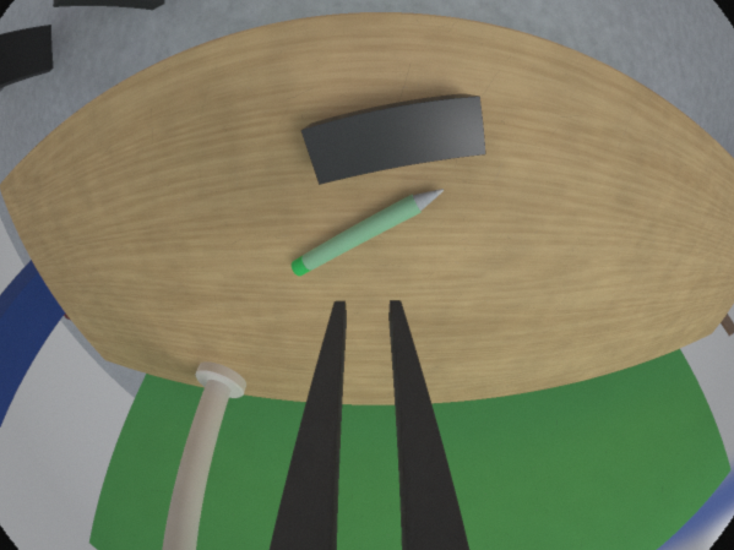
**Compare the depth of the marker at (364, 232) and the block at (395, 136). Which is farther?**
the marker

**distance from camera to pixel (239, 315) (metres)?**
0.299 metres

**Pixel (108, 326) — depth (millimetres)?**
352 millimetres

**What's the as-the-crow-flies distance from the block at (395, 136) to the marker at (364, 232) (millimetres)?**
81 millimetres

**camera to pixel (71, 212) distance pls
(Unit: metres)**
0.202 metres

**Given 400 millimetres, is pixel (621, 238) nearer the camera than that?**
yes

